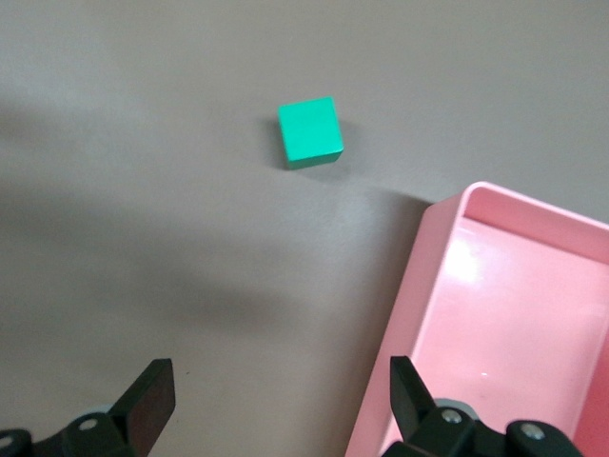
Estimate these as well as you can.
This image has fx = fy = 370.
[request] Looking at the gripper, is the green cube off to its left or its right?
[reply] right
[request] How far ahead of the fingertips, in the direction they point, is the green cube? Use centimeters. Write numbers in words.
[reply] seventeen centimetres
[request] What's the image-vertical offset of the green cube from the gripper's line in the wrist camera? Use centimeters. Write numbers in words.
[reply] thirteen centimetres up
